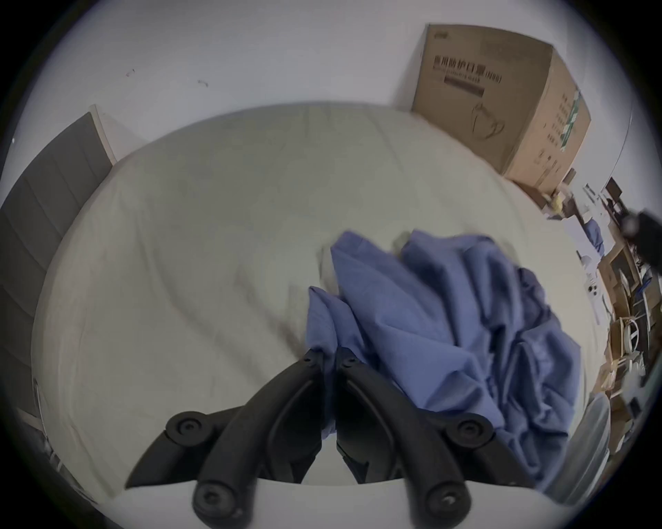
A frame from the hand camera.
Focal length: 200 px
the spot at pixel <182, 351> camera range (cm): 13
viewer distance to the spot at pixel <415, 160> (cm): 33
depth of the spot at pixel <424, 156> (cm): 35
